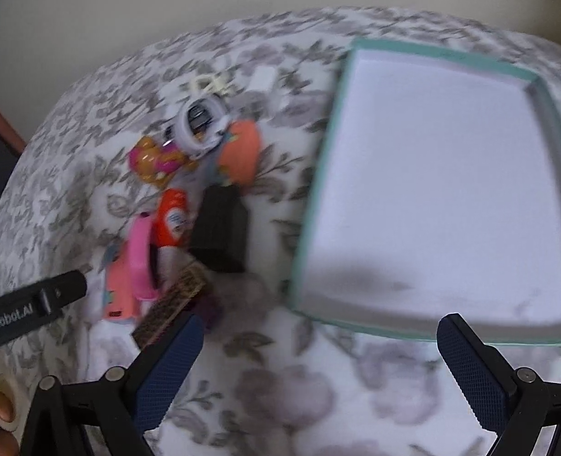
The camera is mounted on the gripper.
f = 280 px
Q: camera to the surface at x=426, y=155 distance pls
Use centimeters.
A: 20.7
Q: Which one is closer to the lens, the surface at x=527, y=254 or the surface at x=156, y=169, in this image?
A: surface at x=527, y=254
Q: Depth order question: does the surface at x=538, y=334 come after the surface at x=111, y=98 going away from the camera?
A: No.
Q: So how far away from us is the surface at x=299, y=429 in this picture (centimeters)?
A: 14.9
